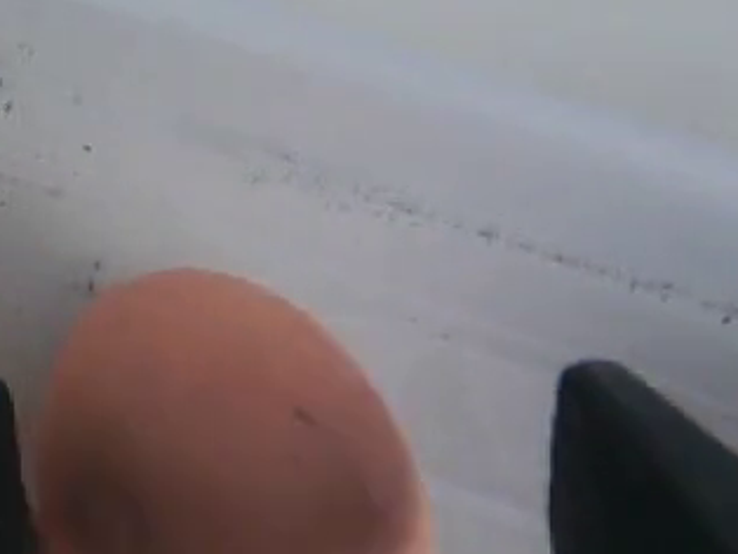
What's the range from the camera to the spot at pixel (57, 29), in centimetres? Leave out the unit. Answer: 16.9
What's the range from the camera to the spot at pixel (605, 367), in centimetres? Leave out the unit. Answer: 12.0
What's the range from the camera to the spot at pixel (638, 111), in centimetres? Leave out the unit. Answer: 18.1
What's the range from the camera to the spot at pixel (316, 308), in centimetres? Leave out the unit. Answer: 17.3
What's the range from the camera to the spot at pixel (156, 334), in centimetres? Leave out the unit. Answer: 12.9
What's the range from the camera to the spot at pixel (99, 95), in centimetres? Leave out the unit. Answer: 16.9
